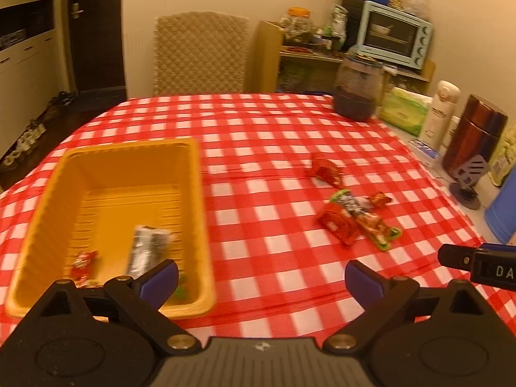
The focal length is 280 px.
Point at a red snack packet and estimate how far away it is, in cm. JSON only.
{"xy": [333, 218], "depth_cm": 36.0}
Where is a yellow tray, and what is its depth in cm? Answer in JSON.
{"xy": [102, 191], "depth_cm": 37.2}
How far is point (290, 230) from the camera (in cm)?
36.3
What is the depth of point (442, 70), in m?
1.106
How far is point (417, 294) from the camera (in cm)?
8.1
